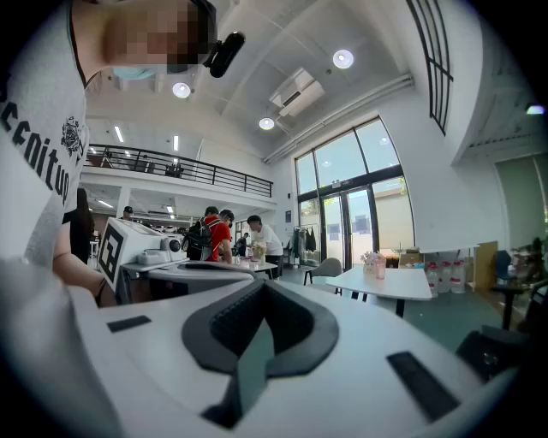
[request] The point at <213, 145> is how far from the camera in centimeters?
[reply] 429
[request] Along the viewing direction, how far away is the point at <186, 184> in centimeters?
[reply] 345
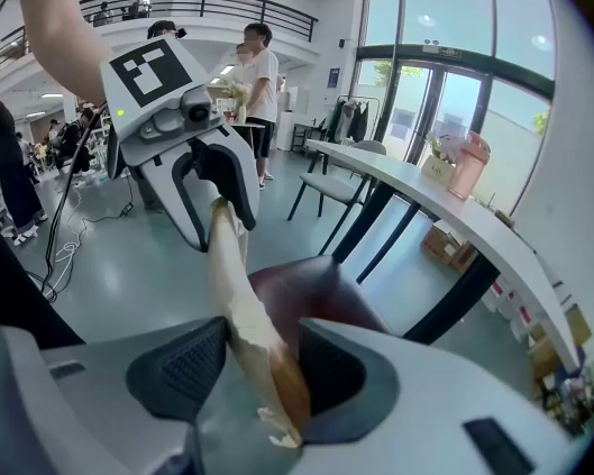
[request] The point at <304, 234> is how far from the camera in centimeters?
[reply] 144
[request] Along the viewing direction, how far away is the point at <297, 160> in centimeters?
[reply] 349
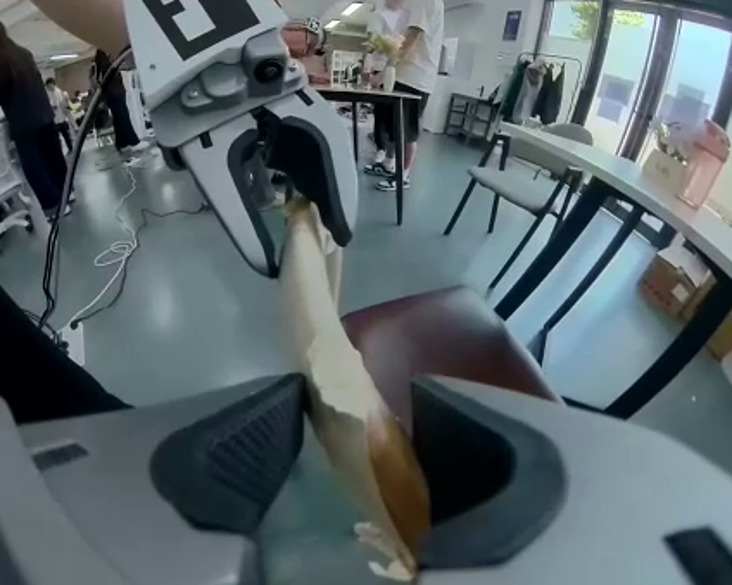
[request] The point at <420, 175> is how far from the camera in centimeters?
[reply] 222
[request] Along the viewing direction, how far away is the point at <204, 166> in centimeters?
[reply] 12
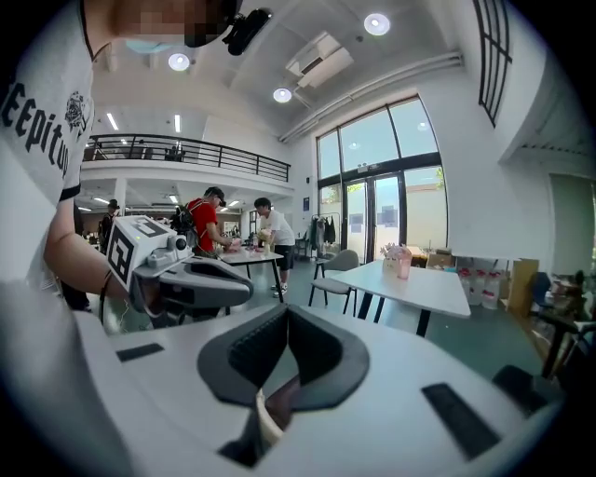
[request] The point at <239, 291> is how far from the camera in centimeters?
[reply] 13
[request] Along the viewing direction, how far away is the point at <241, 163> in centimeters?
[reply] 402
